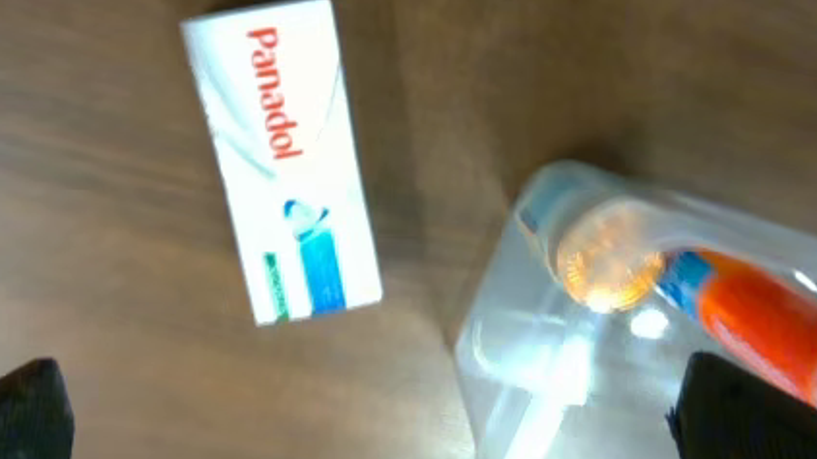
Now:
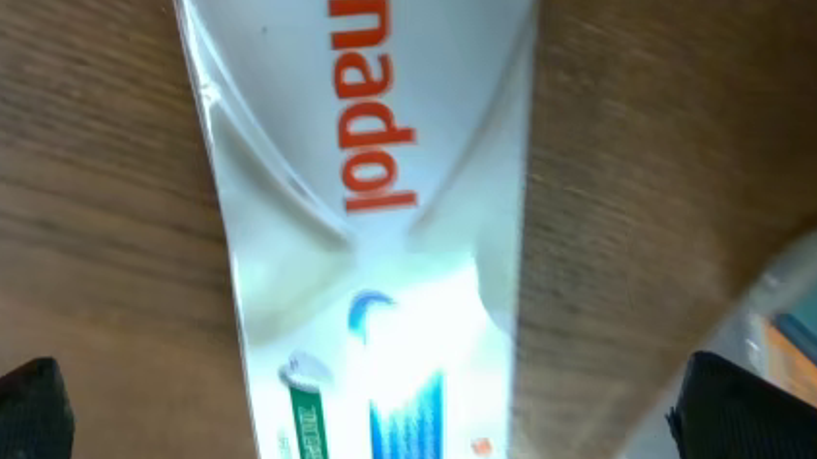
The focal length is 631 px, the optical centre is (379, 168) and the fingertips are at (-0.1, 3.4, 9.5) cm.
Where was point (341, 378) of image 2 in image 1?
[285, 242]
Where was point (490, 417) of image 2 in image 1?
[369, 274]
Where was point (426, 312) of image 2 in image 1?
[319, 206]
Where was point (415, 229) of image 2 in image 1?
[305, 166]
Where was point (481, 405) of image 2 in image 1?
[361, 265]
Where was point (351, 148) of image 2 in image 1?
[272, 131]
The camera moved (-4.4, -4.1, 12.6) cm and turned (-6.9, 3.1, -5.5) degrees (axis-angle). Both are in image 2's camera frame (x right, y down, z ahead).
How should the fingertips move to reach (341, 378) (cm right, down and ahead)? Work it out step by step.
Match in image 1: (285, 242)
Lens distortion: small
Without the rotation = (285, 242) rotated by (6.9, -3.1, 5.5) degrees = (247, 155)
Parallax in y = 155 - 378 = -223 px
Pixels from centre = 155 - 168 = -13 px
Depth = (focal length * move down - pixels from centre * move ahead) / parallax = (631 * (-4.1) - (-13) * 12.6) / (-223) = (-2587.1 - (-163.8)) / (-223) = -2423.3 / (-223) = 10.9 cm
Right of the camera = (x - centre x) * depth / focal length = (341 - 379) * 10.9 / 631 = -0.7 cm
Down from the camera = (y - centre y) * depth / focal length = (378 - 168) * 10.9 / 631 = 3.6 cm
From the fingertips = (right, down, depth) - fingertips = (-0.7, 3.6, 10.9) - (-0.1, 3.4, 9.5) = (-0.6, 0.2, 1.4) cm
Is that point where the fingertips would close? maybe
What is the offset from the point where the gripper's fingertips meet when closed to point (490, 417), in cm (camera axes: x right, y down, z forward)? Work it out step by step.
Match in image 1: (369, 274)
Lens distortion: small
Without the rotation = (369, 274) rotated by (6.9, -3.1, 5.5) degrees = (329, 194)
Parallax in y = 194 - 417 = -223 px
Pixels from centre = 194 - 168 = 26 px
Depth = (focal length * move down - pixels from centre * move ahead) / parallax = (631 * (-4.1) - 26 * 12.6) / (-223) = (-2587.1 - 327.6) / (-223) = -2914.7 / (-223) = 13.1 cm
Right of the camera = (x - centre x) * depth / focal length = (490 - 379) * 13.1 / 631 = 2.3 cm
Down from the camera = (y - centre y) * depth / focal length = (417 - 168) * 13.1 / 631 = 5.2 cm
From the fingertips = (right, down, depth) - fingertips = (2.3, 5.2, 13.1) - (-0.1, 3.4, 9.5) = (2.4, 1.8, 3.6) cm
Is that point where the fingertips would close? no
